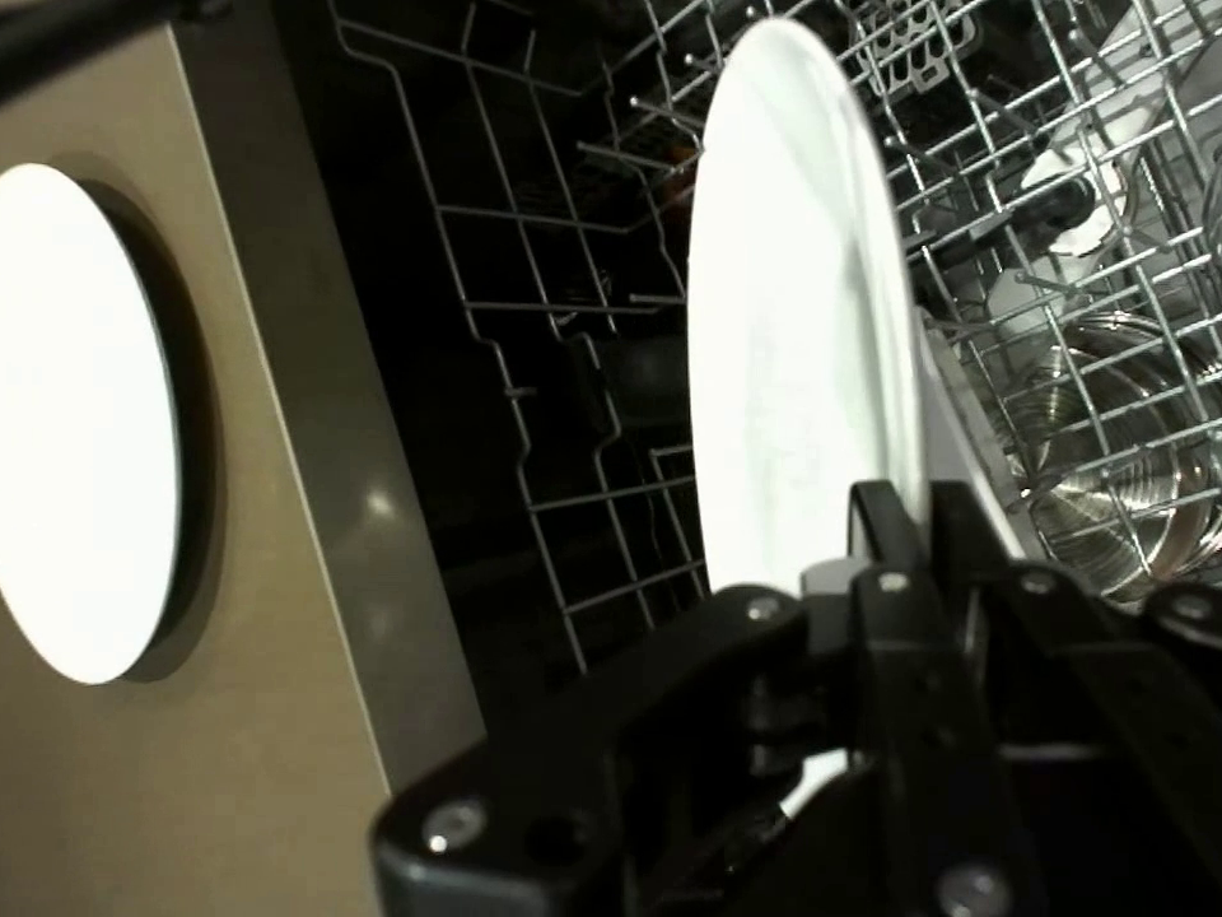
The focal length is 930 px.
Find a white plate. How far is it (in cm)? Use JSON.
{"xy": [63, 392], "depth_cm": 35.3}
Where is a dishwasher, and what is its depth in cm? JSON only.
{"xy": [504, 112], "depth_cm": 57.2}
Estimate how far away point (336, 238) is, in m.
0.338
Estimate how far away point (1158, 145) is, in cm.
44.9
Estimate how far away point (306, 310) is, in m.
0.319
